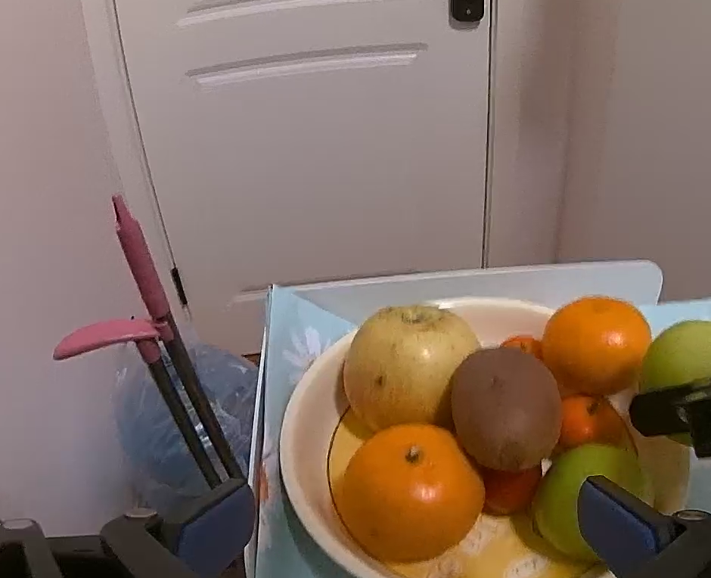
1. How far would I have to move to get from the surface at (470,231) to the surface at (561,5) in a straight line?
22.8 inches
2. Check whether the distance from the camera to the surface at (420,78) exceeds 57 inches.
no
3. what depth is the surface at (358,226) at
51.9 inches
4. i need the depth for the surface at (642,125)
33.8 inches
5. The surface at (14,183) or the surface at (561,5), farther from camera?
the surface at (561,5)
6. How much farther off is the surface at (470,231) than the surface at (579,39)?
11.0 inches
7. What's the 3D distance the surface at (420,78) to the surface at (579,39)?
13.9 inches
